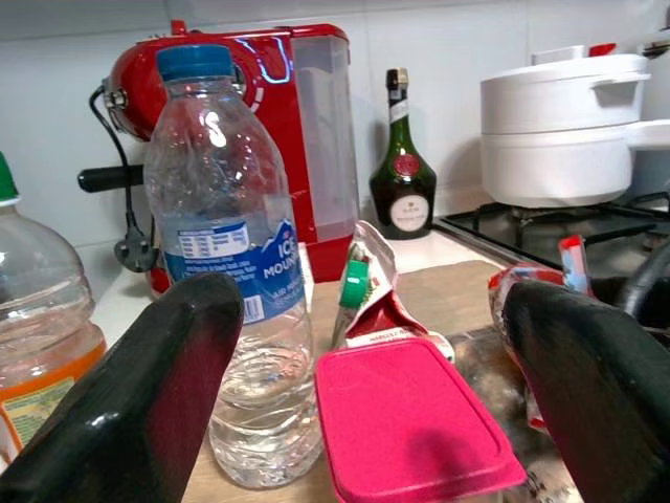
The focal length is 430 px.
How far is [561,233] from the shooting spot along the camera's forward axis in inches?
19.58

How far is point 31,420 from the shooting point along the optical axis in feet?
0.58

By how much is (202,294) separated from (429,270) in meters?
0.42

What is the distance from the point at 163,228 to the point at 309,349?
9.0 centimetres

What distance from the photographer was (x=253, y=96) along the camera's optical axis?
416 mm

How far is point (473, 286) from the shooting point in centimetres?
42.0

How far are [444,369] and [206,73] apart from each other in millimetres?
160

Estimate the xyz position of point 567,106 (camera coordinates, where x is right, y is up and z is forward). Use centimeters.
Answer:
(25.9, 16.4, 48.0)

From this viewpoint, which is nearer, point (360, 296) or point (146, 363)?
point (146, 363)

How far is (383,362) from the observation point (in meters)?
0.20

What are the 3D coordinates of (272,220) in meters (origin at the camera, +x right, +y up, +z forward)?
(-0.027, 0.013, 0.176)

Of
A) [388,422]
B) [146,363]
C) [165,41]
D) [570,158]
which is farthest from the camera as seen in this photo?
[570,158]

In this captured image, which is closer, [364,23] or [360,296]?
[360,296]

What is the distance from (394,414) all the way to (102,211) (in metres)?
0.56

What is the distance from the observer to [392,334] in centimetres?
22.6

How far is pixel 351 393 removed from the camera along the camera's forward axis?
183 mm

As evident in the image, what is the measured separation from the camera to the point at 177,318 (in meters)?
0.07

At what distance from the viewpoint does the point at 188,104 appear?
166mm

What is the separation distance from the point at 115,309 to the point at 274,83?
312 mm

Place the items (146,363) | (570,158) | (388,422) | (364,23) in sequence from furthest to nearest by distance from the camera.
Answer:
(364,23)
(570,158)
(388,422)
(146,363)

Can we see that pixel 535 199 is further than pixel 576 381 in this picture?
Yes

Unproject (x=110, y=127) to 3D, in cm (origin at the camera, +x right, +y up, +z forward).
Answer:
(-25.4, 13.8, 47.3)
